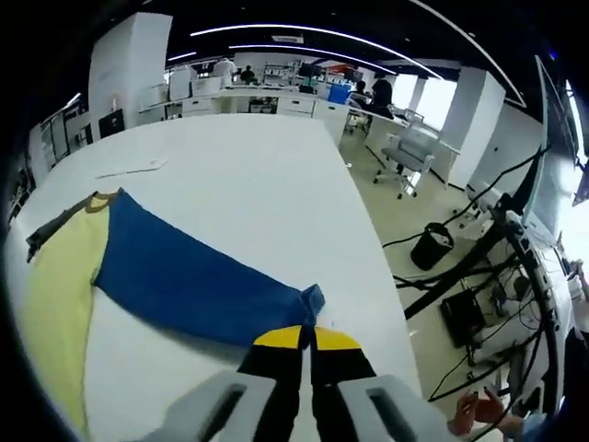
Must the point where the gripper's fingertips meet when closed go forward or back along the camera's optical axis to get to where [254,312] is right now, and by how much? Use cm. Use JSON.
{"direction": "forward", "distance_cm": 4.6}

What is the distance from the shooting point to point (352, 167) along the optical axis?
2.41 metres

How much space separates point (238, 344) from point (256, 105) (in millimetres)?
4879

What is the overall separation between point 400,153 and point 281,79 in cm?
469.2

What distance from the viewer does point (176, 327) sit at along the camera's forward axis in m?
0.15

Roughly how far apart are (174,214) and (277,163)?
255mm

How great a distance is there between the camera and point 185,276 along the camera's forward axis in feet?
0.62

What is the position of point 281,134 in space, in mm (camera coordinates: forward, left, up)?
(584, 75, 342)

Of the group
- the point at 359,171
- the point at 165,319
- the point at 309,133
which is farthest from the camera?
the point at 359,171

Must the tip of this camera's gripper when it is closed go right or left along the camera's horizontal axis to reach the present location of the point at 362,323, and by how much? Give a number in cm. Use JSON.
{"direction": "right", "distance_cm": 5.3}

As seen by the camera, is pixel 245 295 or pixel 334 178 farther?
pixel 334 178

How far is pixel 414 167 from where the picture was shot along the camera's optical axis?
1.82m

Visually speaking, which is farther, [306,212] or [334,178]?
[334,178]

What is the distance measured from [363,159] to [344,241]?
2.85 m

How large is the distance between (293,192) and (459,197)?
3798 mm

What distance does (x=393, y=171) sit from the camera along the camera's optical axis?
2.26 metres

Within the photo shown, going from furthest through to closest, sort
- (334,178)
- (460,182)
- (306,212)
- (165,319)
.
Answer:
1. (460,182)
2. (334,178)
3. (306,212)
4. (165,319)

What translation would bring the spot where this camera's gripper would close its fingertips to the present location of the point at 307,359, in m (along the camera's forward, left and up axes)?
(0.029, 0.007, -0.060)

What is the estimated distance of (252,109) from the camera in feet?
12.21

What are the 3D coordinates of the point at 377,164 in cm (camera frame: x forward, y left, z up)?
(269.1, -114.4, 111.9)

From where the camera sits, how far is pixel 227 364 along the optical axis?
0.465 feet

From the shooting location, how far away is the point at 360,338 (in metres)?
0.18

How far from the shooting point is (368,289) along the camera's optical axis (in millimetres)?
225

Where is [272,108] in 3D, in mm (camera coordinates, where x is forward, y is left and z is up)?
(3808, 720, 3037)

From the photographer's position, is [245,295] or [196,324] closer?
[196,324]

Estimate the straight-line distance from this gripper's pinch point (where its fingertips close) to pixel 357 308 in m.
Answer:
0.10

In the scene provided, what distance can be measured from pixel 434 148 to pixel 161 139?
8.201 ft
